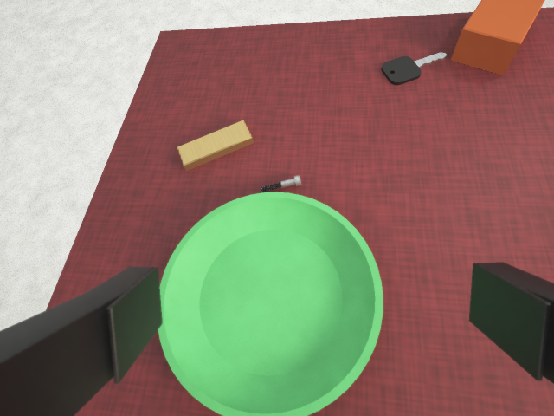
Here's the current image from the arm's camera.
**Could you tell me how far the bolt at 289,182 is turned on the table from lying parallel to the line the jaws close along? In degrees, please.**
12

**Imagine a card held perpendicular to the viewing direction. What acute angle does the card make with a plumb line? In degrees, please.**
61

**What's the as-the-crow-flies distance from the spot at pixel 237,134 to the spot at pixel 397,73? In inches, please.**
5.8

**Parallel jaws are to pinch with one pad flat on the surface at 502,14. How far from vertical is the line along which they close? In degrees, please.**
0

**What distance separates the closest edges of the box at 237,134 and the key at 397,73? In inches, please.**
5.1

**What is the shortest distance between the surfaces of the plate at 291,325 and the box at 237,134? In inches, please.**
2.2

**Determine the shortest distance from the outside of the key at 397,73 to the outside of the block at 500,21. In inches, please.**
0.2

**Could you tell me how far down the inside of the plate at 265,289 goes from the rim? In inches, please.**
0.5

